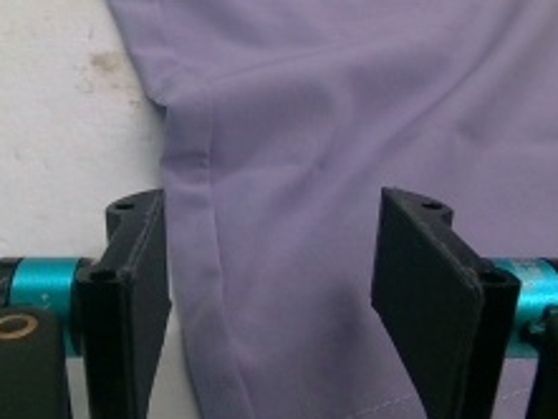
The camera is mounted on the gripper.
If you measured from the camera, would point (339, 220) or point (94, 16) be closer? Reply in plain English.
In this photo, of point (339, 220) and point (94, 16), the one closer to the camera is point (339, 220).
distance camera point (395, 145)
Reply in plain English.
The z-distance from the camera to point (395, 145) is 14.8 centimeters.
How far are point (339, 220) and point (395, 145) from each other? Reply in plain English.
distance from point (339, 220) to point (395, 145) is roughly 3.6 centimeters
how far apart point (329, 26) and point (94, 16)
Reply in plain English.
The straight-line distance between point (329, 26) and point (94, 16) is 7.2 centimeters.
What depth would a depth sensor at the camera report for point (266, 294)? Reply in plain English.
From the lens, point (266, 294) is about 10.4 centimeters away.
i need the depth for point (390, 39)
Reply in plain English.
The z-distance from the camera to point (390, 39) is 17.3 centimeters.
